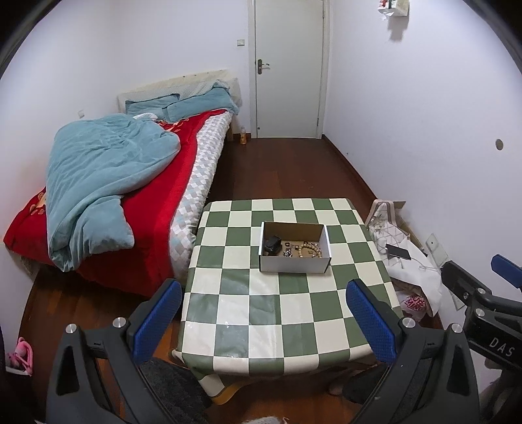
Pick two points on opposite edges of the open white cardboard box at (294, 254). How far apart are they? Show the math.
Real size ≈ 14.0 cm
Endpoints: (294, 273), (296, 223)
Apparent size = √((296 - 294)² + (273 - 223)²) = 50 px
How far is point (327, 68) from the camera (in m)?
1.79
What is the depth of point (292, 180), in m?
1.67
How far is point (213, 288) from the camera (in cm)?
47.9
